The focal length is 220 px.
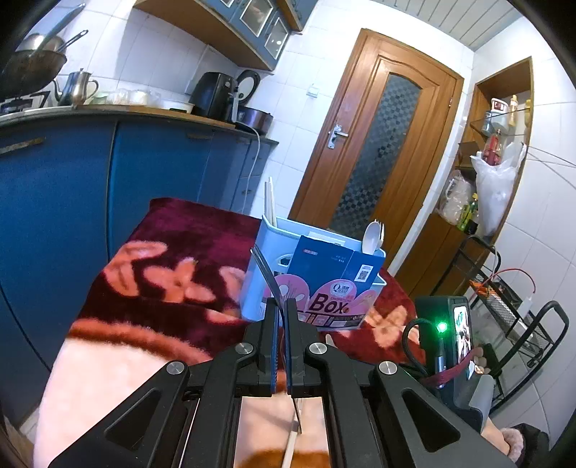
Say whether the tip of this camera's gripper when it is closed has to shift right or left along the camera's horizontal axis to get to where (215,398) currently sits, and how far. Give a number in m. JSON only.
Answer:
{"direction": "left", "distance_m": 0.019}

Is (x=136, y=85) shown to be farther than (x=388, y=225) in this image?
No

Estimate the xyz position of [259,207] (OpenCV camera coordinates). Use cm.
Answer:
(-18.1, -29.6, 168.6)

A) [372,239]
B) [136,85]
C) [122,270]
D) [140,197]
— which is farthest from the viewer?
[136,85]

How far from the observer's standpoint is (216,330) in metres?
0.22

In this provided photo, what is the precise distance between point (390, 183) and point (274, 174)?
0.83m

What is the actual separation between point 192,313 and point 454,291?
2.952 feet

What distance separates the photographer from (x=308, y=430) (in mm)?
151

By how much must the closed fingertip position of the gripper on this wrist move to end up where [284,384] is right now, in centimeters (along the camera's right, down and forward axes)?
(0.2, 10.3, 6.2)

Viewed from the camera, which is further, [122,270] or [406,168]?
[406,168]

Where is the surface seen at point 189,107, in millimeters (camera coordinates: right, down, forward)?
(-449, -667, 843)

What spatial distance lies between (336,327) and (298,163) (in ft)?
4.60

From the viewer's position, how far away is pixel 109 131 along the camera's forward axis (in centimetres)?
35.4

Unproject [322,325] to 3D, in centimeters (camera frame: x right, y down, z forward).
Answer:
(5.2, 10.5, 27.9)

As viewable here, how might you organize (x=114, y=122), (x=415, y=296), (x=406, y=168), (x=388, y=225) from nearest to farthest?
(x=114, y=122)
(x=415, y=296)
(x=406, y=168)
(x=388, y=225)

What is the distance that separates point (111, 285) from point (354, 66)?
173.5 cm

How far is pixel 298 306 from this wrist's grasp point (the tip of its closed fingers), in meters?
0.13

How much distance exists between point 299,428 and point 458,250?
69.2 centimetres

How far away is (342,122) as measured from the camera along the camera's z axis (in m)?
1.30

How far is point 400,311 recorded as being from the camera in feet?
1.31

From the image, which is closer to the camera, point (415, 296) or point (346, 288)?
point (346, 288)

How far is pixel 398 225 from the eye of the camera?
1.46 m

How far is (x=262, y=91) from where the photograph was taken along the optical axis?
135.3 cm

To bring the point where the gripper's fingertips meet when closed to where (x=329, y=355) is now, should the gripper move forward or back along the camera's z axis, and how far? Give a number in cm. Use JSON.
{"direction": "back", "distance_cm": 5.8}

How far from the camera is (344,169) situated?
1417 millimetres

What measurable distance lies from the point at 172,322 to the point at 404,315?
42.0cm

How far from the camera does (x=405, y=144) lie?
124.4 centimetres
